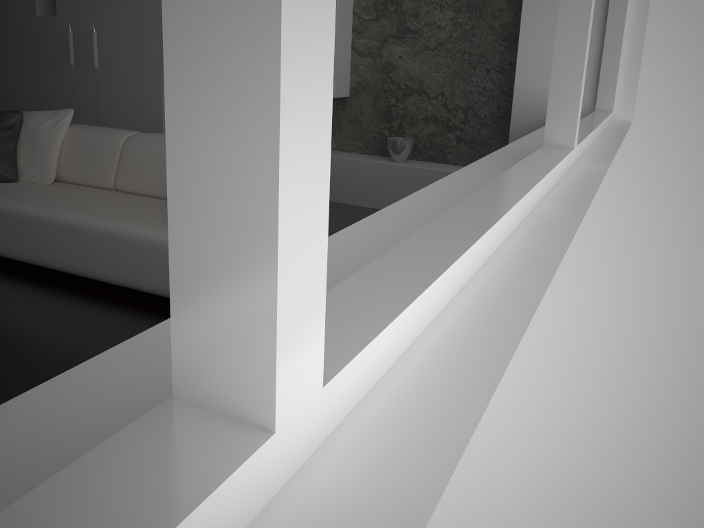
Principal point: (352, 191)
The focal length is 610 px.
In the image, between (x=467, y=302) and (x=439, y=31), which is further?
(x=439, y=31)

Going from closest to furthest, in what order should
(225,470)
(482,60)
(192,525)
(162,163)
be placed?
(192,525)
(225,470)
(162,163)
(482,60)

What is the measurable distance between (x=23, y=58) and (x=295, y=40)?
7.19 m

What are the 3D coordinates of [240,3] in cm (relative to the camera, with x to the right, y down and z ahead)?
(-8, -14, 44)

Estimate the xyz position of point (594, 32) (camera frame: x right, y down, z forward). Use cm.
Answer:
(160, -105, 401)

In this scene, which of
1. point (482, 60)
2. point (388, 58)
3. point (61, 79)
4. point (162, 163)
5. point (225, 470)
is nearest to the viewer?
point (225, 470)

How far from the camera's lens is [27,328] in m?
2.65

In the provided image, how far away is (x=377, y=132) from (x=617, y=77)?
1.95 m

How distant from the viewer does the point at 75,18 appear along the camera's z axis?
6.10 meters

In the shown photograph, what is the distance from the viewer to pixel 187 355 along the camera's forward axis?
0.53 metres

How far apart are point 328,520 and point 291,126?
1.04ft

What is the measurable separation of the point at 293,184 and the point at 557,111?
6.33 feet

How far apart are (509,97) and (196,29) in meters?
4.39

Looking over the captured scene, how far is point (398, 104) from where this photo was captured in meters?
5.02

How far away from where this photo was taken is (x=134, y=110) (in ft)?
19.6

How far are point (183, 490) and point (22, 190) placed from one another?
357 centimetres

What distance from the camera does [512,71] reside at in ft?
15.0

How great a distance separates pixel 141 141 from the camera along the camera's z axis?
361cm

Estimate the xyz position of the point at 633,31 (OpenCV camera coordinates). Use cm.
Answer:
(182, -103, 390)

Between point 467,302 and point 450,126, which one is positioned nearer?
point 467,302

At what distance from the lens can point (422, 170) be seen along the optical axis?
15.5 ft

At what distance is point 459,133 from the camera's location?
482 cm

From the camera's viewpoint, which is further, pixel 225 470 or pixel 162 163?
pixel 162 163
